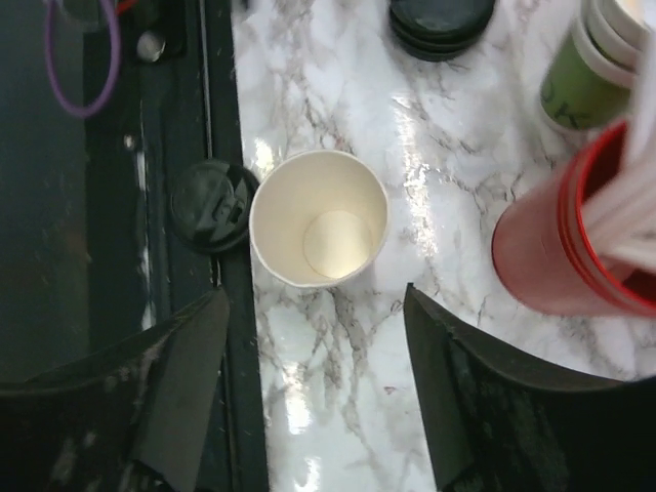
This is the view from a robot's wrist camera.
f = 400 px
What's the z-distance of the point at column 377, row 343 from the camera? 33.9 cm
How far back from the lens is the point at column 326, row 270? 35.4 cm
Let me know the depth of the point at column 85, row 425. 6.6 cm
How much is the distance from the point at column 85, row 425 to the point at column 115, row 408? 0.9 cm
Depth check: which is nearer the camera, the point at column 68, row 437 or the point at column 306, row 303? the point at column 68, row 437
I'd like the distance from the camera to the point at column 387, row 14. 35.2 cm
What's the depth to the point at column 115, row 408? 7.4 cm
